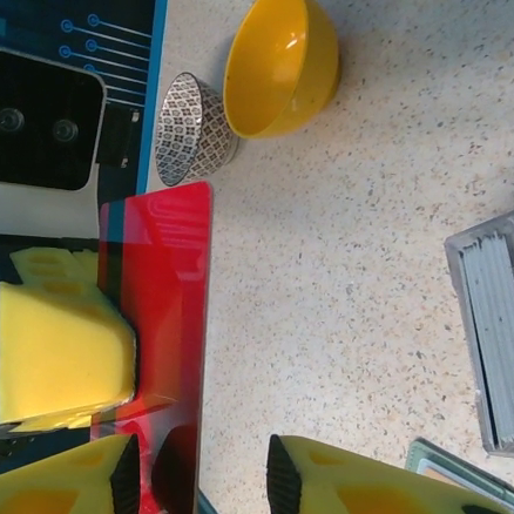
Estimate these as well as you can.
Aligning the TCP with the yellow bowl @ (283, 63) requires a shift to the right.
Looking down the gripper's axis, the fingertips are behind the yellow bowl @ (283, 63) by 36 centimeters.
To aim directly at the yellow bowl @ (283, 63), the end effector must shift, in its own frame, up.
